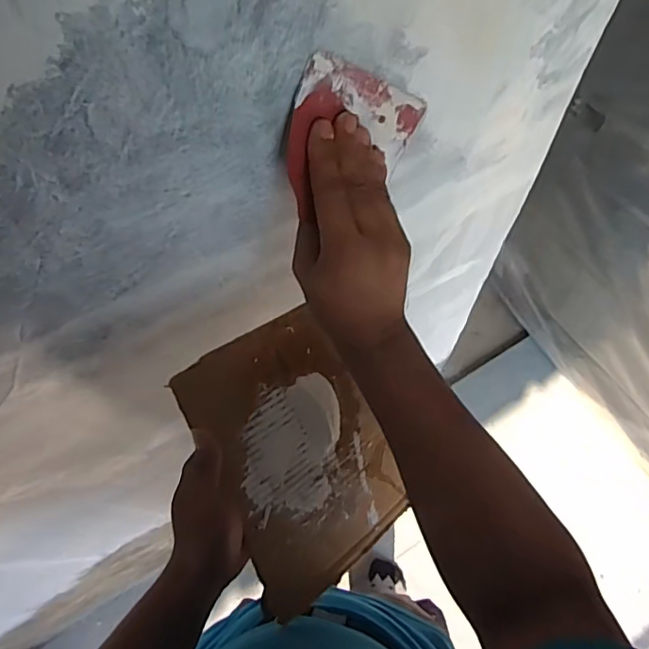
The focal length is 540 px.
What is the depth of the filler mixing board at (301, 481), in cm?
48.0
